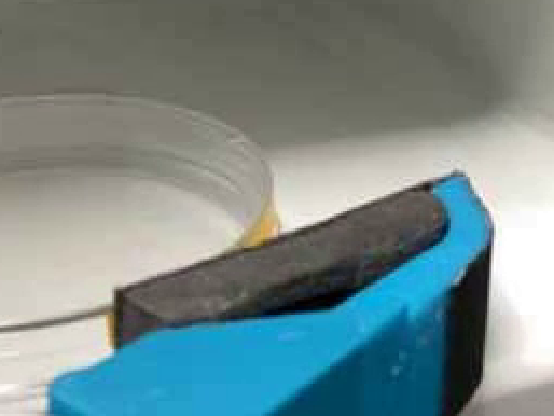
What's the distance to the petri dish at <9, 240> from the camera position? Approximately 215 mm.
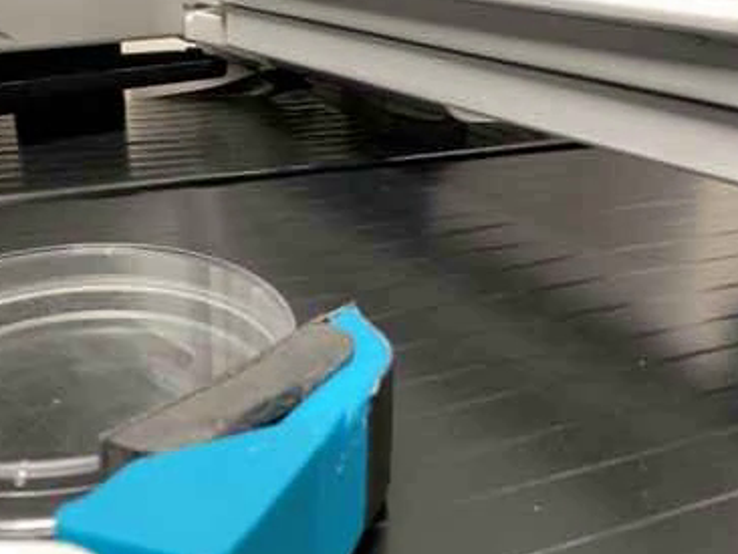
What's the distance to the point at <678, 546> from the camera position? Approximately 170 mm.
